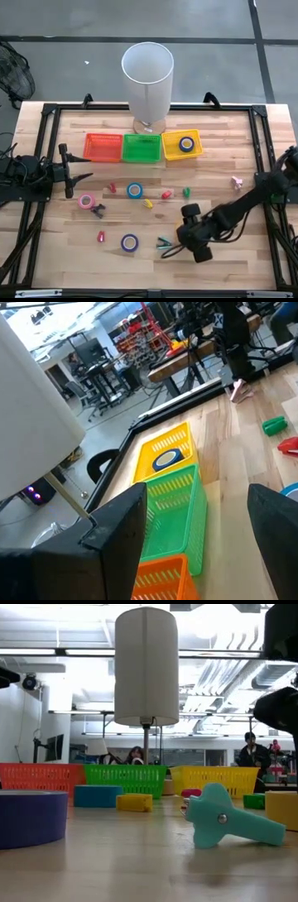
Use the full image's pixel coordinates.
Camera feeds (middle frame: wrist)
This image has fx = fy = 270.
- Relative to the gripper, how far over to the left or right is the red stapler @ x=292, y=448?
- 14.7 cm to the right
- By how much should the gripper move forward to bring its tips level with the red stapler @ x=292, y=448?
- Approx. 25.3 cm
